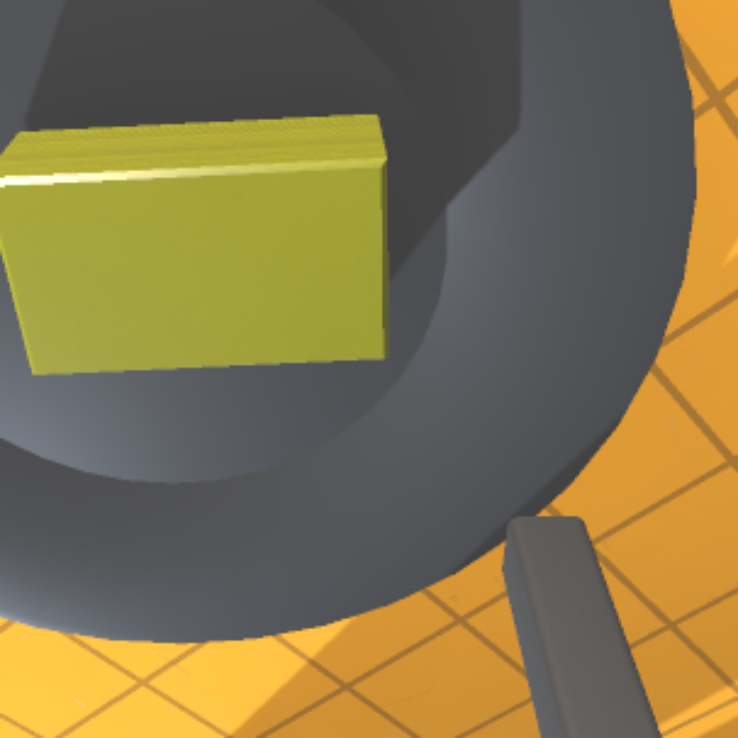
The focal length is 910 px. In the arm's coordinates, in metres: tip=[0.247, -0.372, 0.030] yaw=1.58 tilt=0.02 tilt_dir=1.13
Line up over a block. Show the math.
Block: at (196, 242)
Spot straight below the gripper: (261, 302)
Error right in the picture ≈ -0.011 m
Error up in the picture ≈ 0.012 m
Picture right, in the arm's axes = (cos(yaw), sin(yaw)) = (cos(1.58), sin(1.58)) = (-0.009, 1.000)
Picture up, in the arm's axes = (-sin(yaw), cos(yaw)) = (-1.000, -0.009)
Move = error right × picture right + error up × picture up = -0.011 × (-0.009, 1.000) + 0.012 × (-1.000, -0.009) = (-0.012, -0.011) m
New position = tip + move = (0.247, -0.372) + (-0.012, -0.011) = (0.235, -0.383) m
Distance to move = √((-0.012)² + (-0.011)²) = 0.016 m
Already lined up (within 0.02 m)? 0.016 < 0.02, so yes
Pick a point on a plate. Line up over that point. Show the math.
Plate: at (176, 18)
Spot straight below the gripper: (261, 302)
Error right in the picture ≈ -0.015 m
Error up in the picture ≈ 0.045 m
Picture right, in the arm's axes = (cos(yaw), sin(yaw)) = (cos(1.58), sin(1.58)) = (-0.009, 1.000)
Picture up, in the arm's axes = (-sin(yaw), cos(yaw)) = (-1.000, -0.009)
Move = error right × picture right + error up × picture up = -0.015 × (-0.009, 1.000) + 0.045 × (-1.000, -0.009) = (-0.045, -0.015) m
New position = tip + move = (0.247, -0.372) + (-0.045, -0.015) = (0.202, -0.387) m
Distance to move = √((-0.045)² + (-0.015)²) = 0.047 m
Already lined up (within 0.02 m)? 0.047 ≥ 0.02, so no
